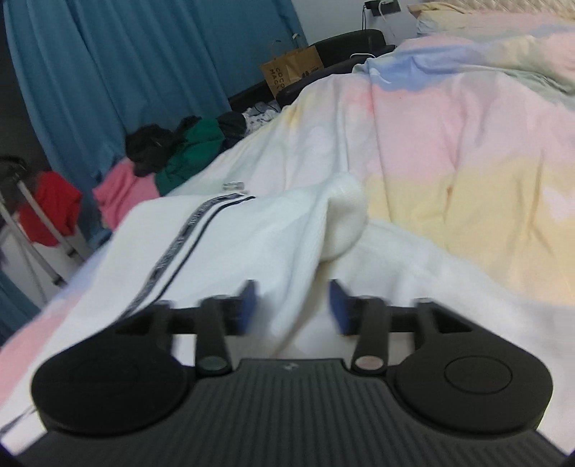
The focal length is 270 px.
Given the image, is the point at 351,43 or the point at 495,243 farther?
the point at 351,43

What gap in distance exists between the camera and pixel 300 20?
129.9 centimetres

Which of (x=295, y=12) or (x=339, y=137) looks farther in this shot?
(x=295, y=12)

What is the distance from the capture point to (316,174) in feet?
0.923

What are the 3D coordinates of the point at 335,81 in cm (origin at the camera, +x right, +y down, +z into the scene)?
(8.4, -28.2, 46.3)

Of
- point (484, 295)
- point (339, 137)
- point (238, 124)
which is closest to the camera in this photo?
point (484, 295)

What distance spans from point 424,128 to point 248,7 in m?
1.434

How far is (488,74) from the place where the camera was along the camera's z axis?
32.0 centimetres

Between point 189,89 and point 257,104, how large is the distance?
0.355m

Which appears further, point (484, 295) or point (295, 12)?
point (295, 12)

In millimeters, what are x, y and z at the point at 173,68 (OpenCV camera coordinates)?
(-571, -758, 1024)

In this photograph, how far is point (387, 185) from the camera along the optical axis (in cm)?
23.0

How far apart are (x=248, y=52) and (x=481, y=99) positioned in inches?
50.83

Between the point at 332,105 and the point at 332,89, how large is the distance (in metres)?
0.073

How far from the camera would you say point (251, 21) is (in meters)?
1.139

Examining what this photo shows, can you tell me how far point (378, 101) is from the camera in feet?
1.119

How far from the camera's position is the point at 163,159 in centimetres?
86.2

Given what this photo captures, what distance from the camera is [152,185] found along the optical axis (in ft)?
2.656

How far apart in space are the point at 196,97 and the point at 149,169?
509 mm

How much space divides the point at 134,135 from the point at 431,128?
1.188 metres

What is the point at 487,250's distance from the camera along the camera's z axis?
0.157 meters

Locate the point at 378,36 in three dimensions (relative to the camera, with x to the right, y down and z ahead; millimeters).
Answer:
(418, -910, 989)

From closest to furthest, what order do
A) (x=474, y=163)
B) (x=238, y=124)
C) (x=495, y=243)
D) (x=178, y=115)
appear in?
1. (x=495, y=243)
2. (x=474, y=163)
3. (x=238, y=124)
4. (x=178, y=115)
